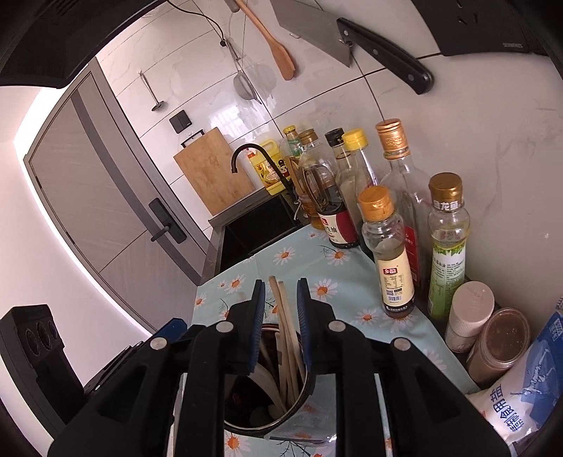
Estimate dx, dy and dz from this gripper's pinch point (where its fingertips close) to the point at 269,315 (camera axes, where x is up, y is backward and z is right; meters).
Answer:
(-0.131, -0.289, -0.021)

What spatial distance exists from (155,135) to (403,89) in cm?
105.8

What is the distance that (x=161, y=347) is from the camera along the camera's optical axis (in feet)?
0.203

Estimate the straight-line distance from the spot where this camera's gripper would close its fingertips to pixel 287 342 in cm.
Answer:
6.2

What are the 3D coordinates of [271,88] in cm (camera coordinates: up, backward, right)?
(48.7, -61.0, -2.5)

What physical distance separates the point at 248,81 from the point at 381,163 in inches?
28.85

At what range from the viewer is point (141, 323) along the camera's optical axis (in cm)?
131.4

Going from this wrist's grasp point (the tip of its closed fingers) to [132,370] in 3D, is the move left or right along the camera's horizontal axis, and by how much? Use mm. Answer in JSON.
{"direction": "left", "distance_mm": 51}

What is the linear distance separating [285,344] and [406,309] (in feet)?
0.659

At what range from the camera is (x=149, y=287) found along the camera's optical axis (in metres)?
1.210

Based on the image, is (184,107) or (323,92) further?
(184,107)

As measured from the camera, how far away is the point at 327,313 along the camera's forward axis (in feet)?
0.294

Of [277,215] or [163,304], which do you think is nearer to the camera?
[277,215]

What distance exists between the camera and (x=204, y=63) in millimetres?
736

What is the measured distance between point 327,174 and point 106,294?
1.636 metres

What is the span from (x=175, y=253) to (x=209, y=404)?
1.252 meters

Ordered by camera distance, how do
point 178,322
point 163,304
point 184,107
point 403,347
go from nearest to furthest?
point 403,347
point 178,322
point 184,107
point 163,304

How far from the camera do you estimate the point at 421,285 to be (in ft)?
0.823

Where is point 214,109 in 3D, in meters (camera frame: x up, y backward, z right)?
(0.576, -0.856, -0.300)

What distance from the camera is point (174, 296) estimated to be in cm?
127.0

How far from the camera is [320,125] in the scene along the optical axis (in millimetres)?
459

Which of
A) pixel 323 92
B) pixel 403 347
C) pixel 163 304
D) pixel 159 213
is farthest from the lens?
pixel 163 304

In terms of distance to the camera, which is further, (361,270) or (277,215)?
(277,215)

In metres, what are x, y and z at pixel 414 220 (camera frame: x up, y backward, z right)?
(0.014, -0.209, 0.152)

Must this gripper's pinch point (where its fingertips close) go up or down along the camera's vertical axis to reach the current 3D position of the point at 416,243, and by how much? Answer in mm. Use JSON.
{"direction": "up", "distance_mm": 25}

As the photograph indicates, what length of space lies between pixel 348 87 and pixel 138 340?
6.027ft

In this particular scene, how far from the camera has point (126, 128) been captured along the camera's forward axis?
0.797 meters
